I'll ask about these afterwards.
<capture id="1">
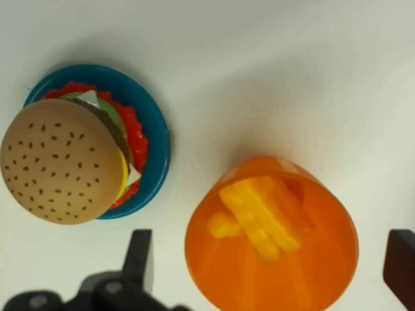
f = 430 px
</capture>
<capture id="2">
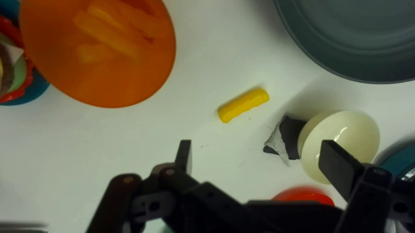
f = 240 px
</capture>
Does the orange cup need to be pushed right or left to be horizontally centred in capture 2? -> Right.
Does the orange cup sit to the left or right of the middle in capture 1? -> Right.
